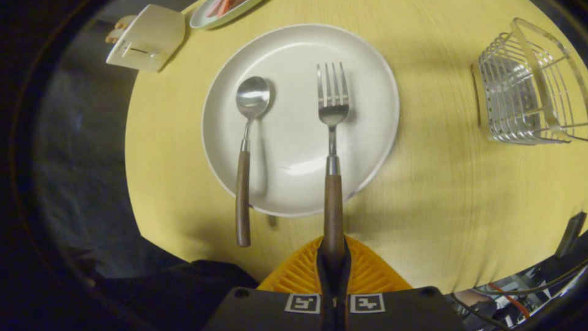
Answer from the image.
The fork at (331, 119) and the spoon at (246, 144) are 9.4 cm apart.
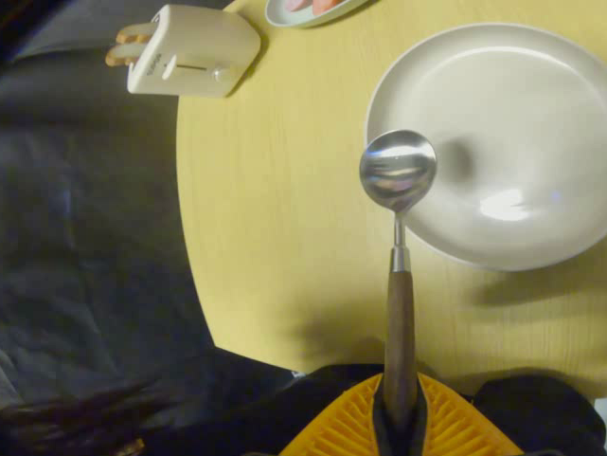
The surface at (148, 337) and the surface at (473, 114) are 63.2 cm apart.
